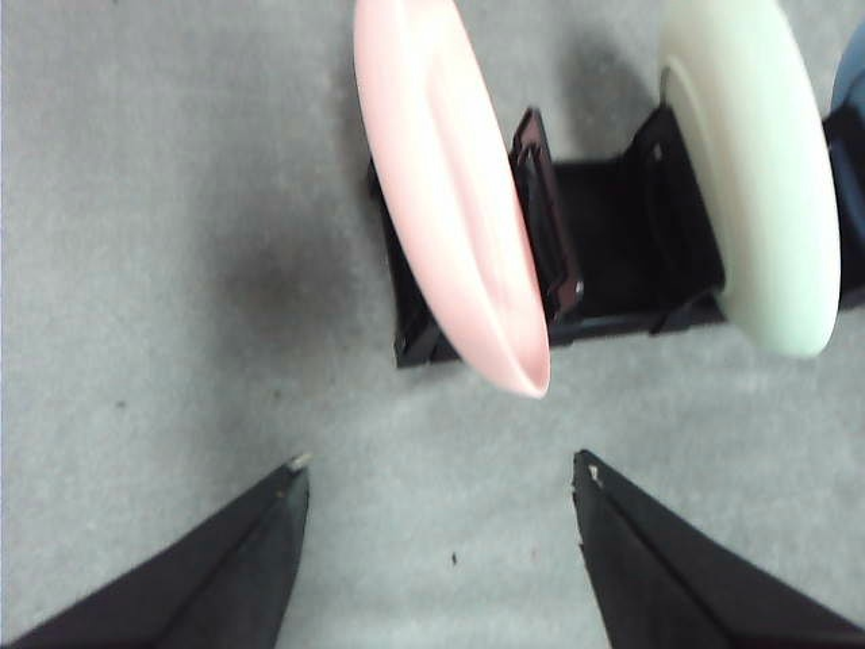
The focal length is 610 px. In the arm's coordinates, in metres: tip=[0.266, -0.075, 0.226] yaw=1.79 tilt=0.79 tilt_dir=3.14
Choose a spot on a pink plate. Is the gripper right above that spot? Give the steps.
Pink plate: at (439, 179)
Spot straight below the gripper: (359, 546)
Gap right in the image ≈ 0.003 m
Gap up in the image ≈ 0.087 m
Image right, in the arm's axes = (cos(yaw), sin(yaw)) = (cos(1.79), sin(1.79)) = (-0.217, 0.976)
Image up, in the arm's axes = (-sin(yaw), cos(yaw)) = (-0.976, -0.217)
Move = gap right × image right + gap up × image up = 0.003 × (-0.217, 0.976) + 0.087 × (-0.976, -0.217) = (-0.086, -0.016) m
Target = tip + move = (0.266, -0.075) + (-0.086, -0.016) = (0.180, -0.091) m
Distance to move = √((-0.086)² + (-0.016)²) = 0.087 m
Lined up (within 0.02 m)? 0.087 ≥ 0.02, so no
